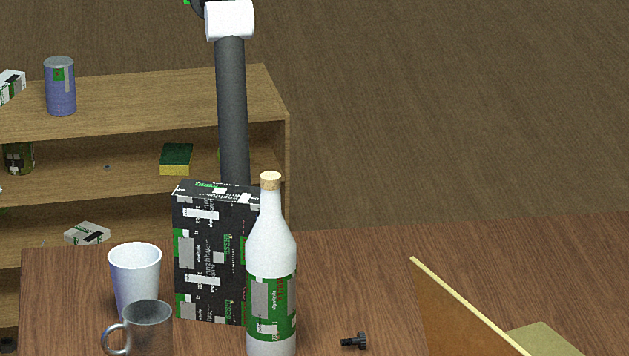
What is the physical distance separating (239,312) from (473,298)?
38.9 cm

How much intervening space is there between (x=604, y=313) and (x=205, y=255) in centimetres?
64.7

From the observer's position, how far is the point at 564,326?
8.054 ft

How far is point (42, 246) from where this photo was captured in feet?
11.514

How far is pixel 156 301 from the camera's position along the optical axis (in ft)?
7.742

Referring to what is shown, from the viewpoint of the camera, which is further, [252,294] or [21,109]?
[21,109]

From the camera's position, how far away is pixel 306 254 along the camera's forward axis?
2.655 meters

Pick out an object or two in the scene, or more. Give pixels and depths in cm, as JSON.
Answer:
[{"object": "cup", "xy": [134, 272], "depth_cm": 238.6}, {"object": "bottle", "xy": [271, 277], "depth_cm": 228.4}]

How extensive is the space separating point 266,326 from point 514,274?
497 millimetres

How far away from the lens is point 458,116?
5.299 meters

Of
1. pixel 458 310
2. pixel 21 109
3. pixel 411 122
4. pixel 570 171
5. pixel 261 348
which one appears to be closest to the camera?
pixel 458 310

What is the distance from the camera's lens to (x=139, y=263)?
246.6 centimetres

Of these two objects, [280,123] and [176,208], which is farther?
[280,123]

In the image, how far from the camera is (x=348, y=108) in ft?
17.538

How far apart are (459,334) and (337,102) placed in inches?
126.70

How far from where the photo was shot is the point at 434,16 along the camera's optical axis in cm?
614.7

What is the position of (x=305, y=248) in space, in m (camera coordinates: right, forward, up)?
(-0.015, 2.673, -0.121)

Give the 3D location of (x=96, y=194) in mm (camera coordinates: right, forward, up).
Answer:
(-479, 3410, -37)
